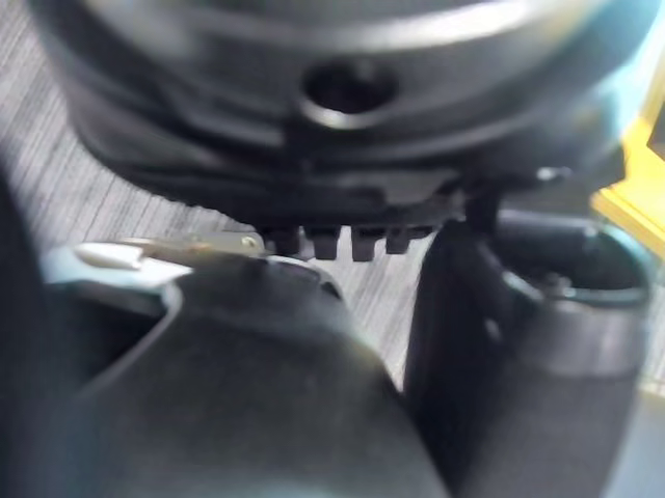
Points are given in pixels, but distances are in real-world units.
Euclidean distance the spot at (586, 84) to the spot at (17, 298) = 4 inches
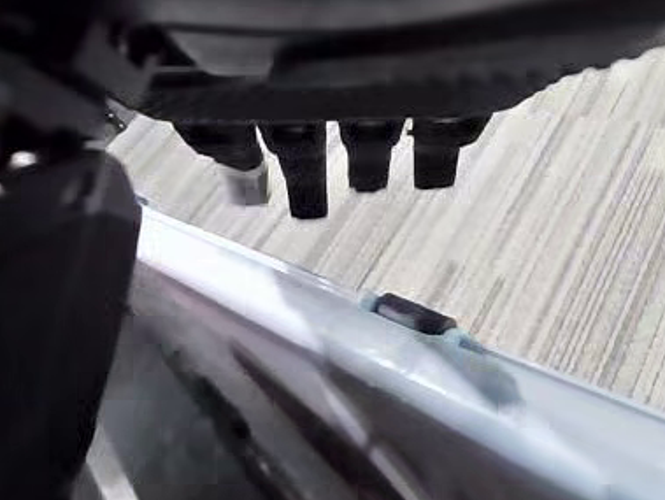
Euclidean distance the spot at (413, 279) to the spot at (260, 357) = 26 inches
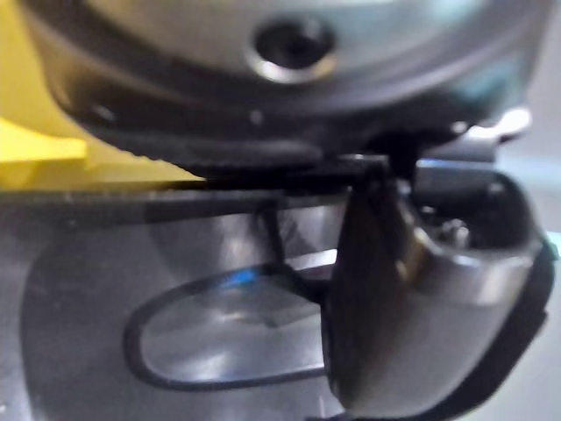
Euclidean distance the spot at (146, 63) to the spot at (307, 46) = 1 inch
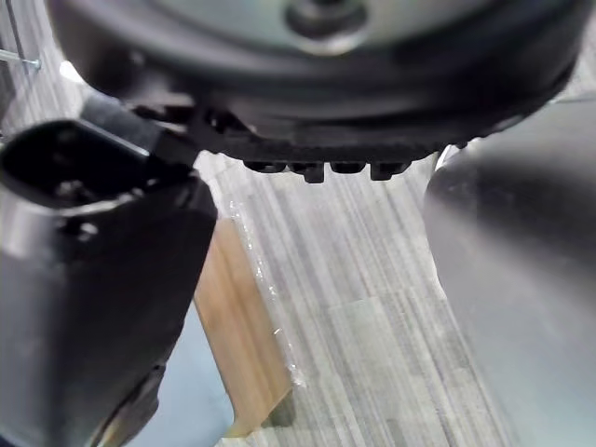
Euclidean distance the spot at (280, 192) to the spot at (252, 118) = 29 inches
